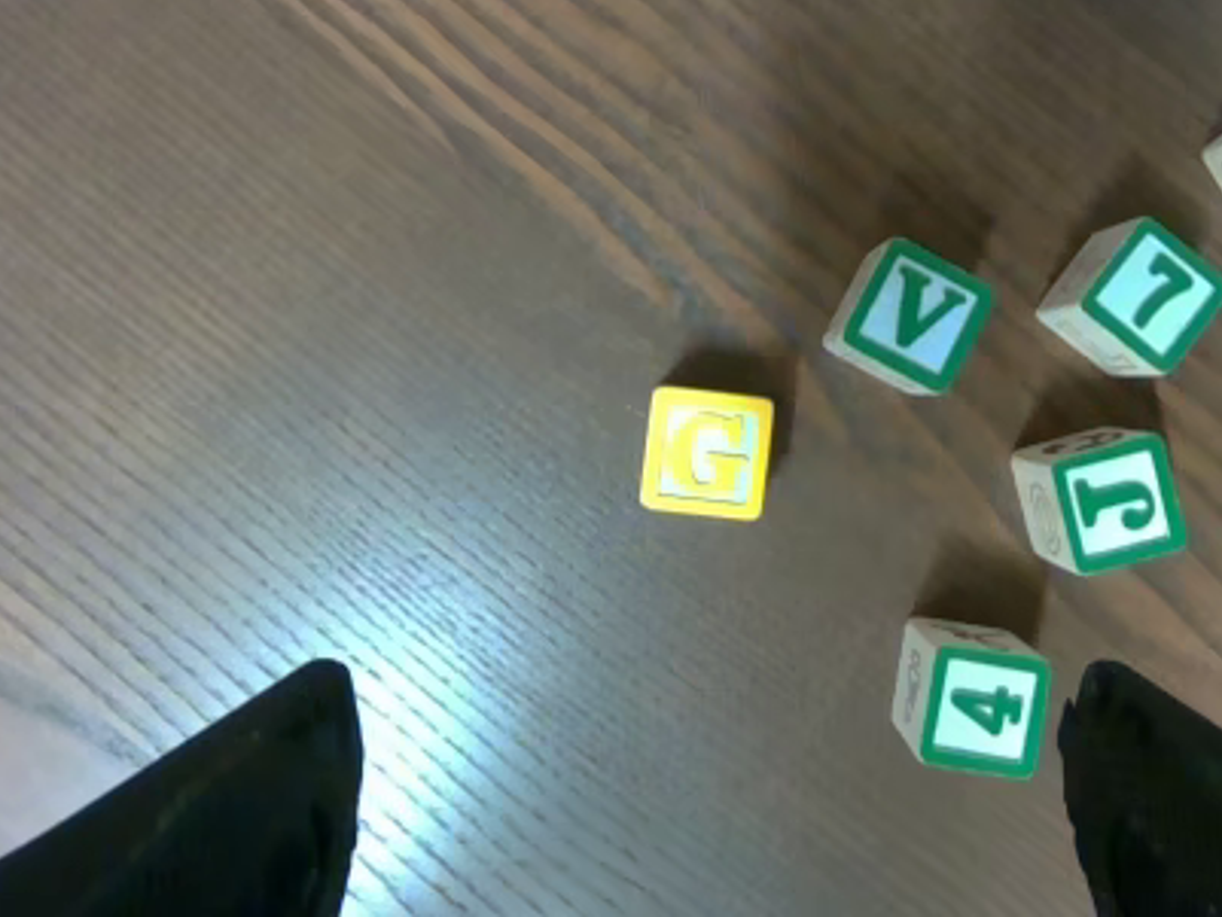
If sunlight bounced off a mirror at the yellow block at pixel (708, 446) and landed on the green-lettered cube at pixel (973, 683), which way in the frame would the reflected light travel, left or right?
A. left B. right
B. right
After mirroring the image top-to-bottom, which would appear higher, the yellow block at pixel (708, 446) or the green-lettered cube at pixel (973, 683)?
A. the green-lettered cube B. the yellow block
A. the green-lettered cube
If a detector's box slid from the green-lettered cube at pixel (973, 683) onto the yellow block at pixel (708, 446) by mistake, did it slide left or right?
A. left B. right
A. left
